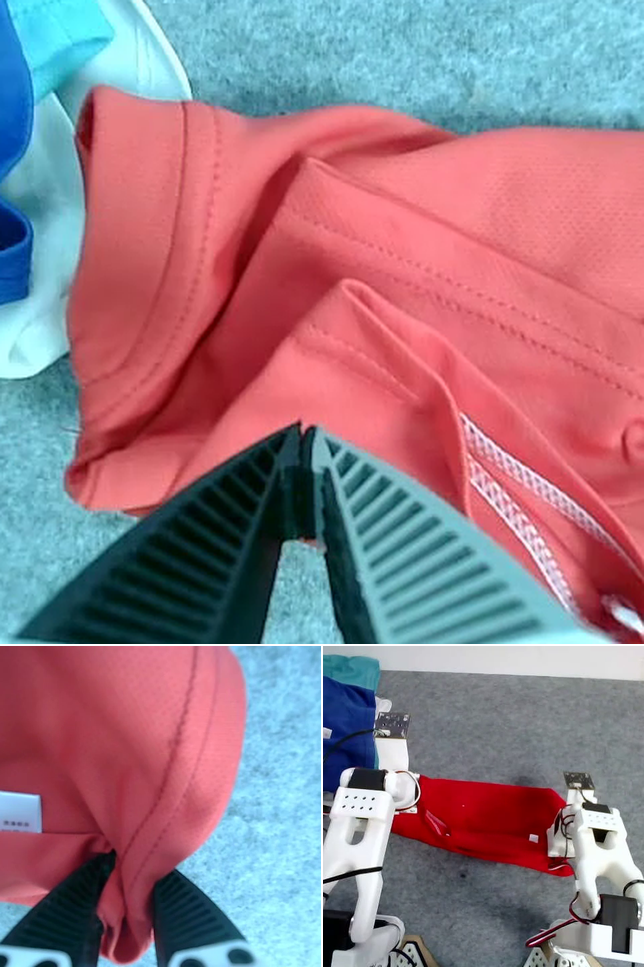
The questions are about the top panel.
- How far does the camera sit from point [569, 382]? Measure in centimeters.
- Around 17.6 cm.
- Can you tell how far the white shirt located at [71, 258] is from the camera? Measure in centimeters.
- It's 18.0 cm away.
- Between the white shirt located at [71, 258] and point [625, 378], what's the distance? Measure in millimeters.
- approx 137 mm
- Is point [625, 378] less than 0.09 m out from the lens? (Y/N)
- N.
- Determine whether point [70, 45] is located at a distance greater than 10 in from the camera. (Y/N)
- N.
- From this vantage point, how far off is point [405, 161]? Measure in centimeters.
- Estimated at 17.6 cm.
